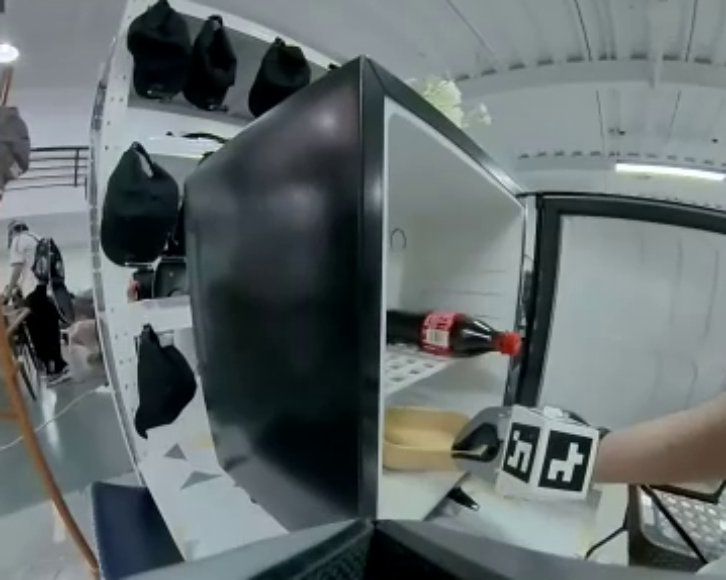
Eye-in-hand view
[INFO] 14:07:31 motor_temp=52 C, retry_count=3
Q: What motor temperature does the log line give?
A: 52 C
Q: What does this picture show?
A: It shows an arm with a marker-covered device reaching into an open mini fridge, beside a rack of black caps.
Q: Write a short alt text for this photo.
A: A hand-worn device with black and white markers reaches into a small open fridge holding a dark bottle with a red cap.
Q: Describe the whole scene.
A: A small black fridge stands open, with a dark bottle lying on its shelf and a tan, shallow container below, where an arm wearing a marker-covered device is reaching in. Black caps hang on a white rack to the left. Farther back, a person with a backpack stands in a room with a white ceiling.
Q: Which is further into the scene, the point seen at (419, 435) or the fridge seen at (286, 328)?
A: point seen at (419, 435)
